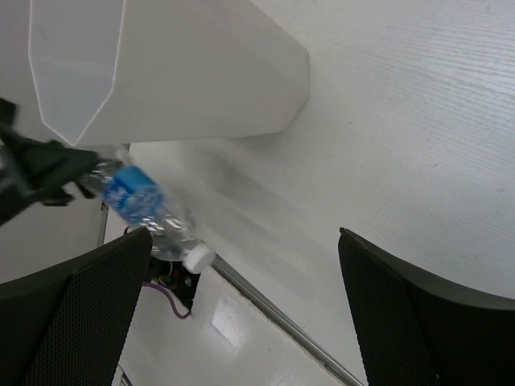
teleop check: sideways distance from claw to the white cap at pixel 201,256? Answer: 0.051 metres left, more or less.
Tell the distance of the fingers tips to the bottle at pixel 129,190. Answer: Close to 0.235 metres.
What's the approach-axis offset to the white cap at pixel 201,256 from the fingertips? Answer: 0.073 metres ahead.
